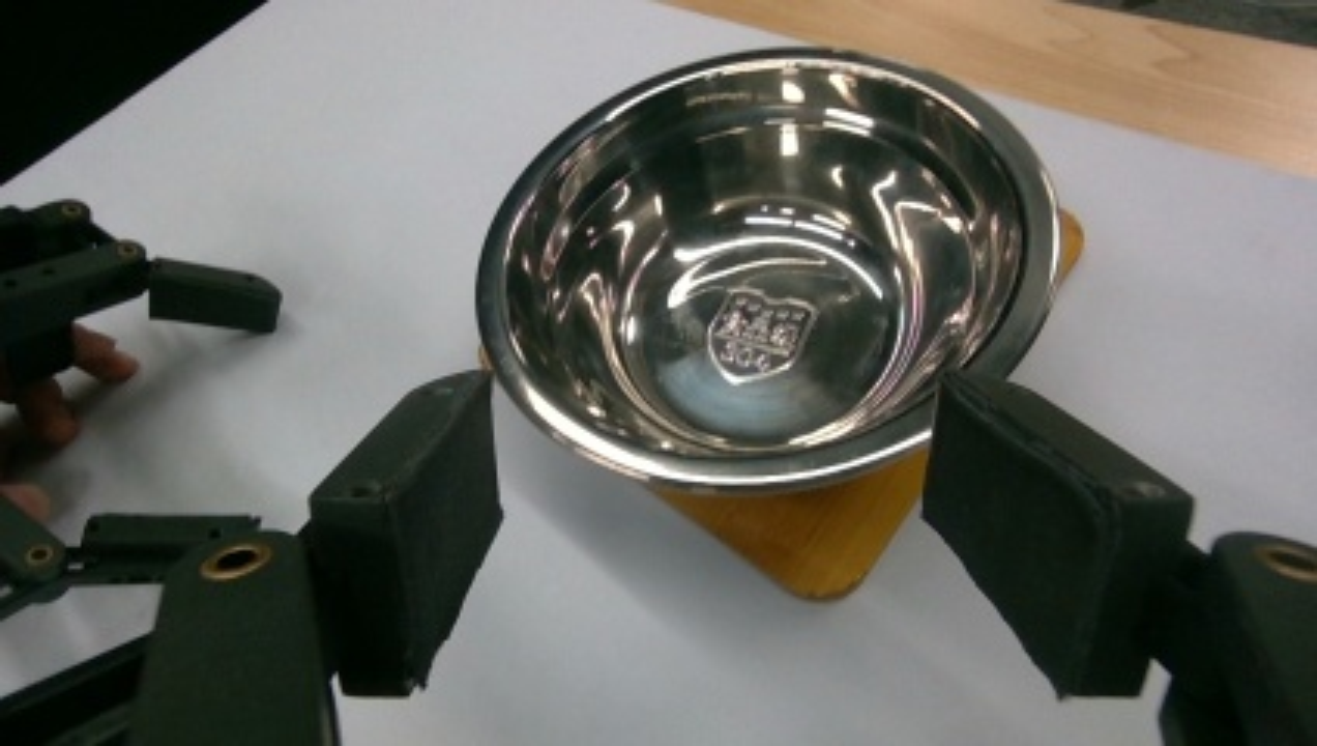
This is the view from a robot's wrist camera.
<question>Before I do anything, I need to know how wide the steel bowl near column 774, row 259 is.</question>
<answer>0.135 metres.</answer>
<question>Which is the more distant of the small wooden board near column 815, row 539 and the steel bowl near column 774, row 259?</question>
<answer>The steel bowl.</answer>
